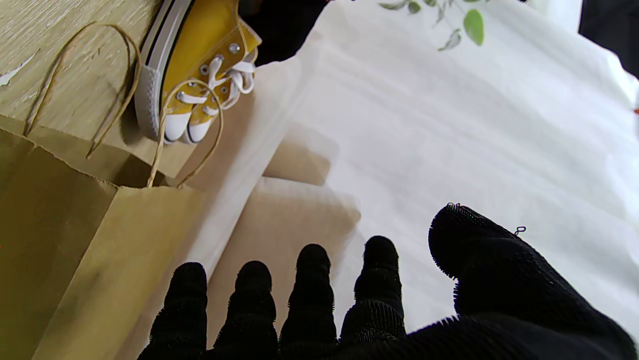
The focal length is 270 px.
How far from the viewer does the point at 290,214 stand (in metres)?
0.557

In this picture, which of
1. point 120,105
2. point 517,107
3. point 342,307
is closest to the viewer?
point 120,105

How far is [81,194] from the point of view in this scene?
0.139 m

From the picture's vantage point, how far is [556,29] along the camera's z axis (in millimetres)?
860

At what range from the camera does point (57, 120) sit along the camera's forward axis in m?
0.209

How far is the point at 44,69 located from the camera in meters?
0.180

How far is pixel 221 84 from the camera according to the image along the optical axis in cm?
31.8

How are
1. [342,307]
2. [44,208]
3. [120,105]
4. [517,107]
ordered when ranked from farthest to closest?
[517,107] > [342,307] > [120,105] > [44,208]

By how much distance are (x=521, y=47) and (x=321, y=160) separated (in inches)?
28.81

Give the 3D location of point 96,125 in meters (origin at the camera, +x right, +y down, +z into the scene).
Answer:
(-0.198, -0.052, 0.250)

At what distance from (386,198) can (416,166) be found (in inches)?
4.48

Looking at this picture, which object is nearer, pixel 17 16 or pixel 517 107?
pixel 17 16

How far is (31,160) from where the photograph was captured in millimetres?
139

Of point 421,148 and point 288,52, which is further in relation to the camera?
point 421,148

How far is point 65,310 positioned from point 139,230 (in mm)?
60

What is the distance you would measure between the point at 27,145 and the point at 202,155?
0.391 meters

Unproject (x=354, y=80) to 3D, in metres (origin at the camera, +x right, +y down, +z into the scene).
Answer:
(0.110, -0.253, 0.683)

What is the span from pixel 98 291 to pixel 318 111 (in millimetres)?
546

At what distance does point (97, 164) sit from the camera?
27.6 centimetres

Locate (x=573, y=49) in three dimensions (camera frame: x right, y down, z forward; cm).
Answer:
(83.2, -41.8, 84.8)

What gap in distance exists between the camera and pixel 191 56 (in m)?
0.279

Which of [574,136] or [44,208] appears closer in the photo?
[44,208]

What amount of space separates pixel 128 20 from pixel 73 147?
0.120 metres
